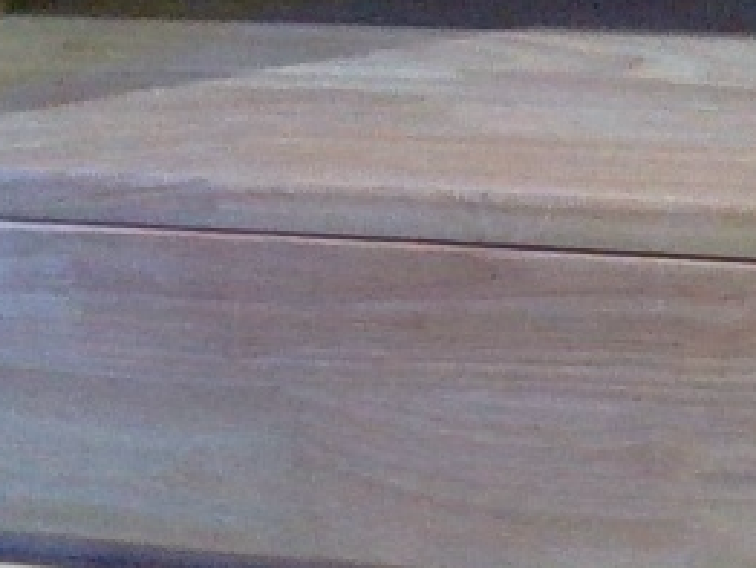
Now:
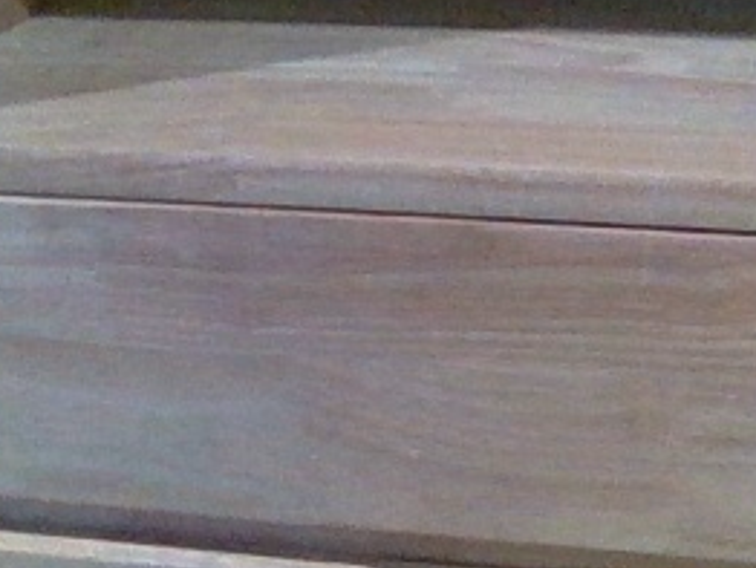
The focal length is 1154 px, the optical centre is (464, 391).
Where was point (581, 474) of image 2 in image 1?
[588, 510]
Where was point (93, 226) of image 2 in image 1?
[67, 251]
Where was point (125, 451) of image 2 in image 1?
[106, 483]
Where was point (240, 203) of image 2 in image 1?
[223, 228]
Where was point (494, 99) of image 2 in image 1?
[495, 110]
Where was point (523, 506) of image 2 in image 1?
[527, 541]
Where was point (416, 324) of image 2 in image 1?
[413, 355]
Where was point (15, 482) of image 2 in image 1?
out of view
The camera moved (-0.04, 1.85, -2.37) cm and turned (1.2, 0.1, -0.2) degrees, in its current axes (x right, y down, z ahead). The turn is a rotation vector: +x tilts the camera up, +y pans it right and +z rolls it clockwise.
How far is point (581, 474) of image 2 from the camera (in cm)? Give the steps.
Match in image 1: (588, 510)
Lens distortion: small
With the camera's turn undone = (588, 510) rotated by (-1.2, -0.1, 0.2) degrees = (586, 535)
Shift in y = 535 - 474 = 61 px
Pixels from centre = 535 - 391 = 144 px
Depth = (focal length * move down - pixels from centre * move ahead) / shift = (1154 * 1.85 - 144 * (-2.37)) / 61 = (2134.9 - (-341.28)) / 61 = 2476.18 / 61 = 40.6 cm
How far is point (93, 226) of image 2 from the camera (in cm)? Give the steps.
Match in image 1: (67, 251)
Lens distortion: small
With the camera's turn undone = (67, 251) rotated by (-1.2, -0.1, 0.2) degrees = (66, 274)
Shift in y = 274 - 226 = 48 px
Pixels from centre = 274 - 391 = -117 px
Depth = (focal length * move down - pixels from centre * move ahead) / shift = (1154 * 1.85 - (-117) * (-2.37)) / 48 = (2134.9 - 277.29) / 48 = 1857.61 / 48 = 38.7 cm
